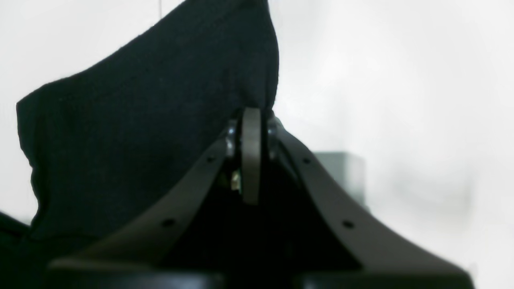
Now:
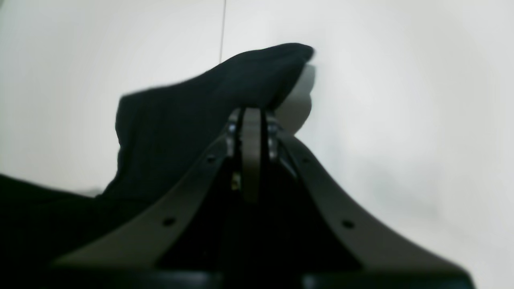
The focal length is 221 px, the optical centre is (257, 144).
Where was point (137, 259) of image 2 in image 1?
on the gripper
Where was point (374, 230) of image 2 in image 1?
on the gripper
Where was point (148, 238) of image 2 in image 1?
on the gripper
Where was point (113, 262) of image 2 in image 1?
on the gripper
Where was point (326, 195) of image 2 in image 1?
on the gripper
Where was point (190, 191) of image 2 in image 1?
on the gripper
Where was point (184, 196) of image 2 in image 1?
on the gripper
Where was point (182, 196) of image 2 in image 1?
on the gripper
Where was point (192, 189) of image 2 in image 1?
on the gripper
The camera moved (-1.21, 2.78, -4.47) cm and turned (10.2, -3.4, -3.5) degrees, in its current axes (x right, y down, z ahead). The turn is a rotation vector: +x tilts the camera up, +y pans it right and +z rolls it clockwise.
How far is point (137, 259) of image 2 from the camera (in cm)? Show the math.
Match in image 1: it moves with the camera, so can't triangulate
Estimated depth ~ 4.6 cm
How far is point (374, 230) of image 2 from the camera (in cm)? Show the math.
Match in image 1: it moves with the camera, so can't triangulate
Estimated depth ~ 5.5 cm
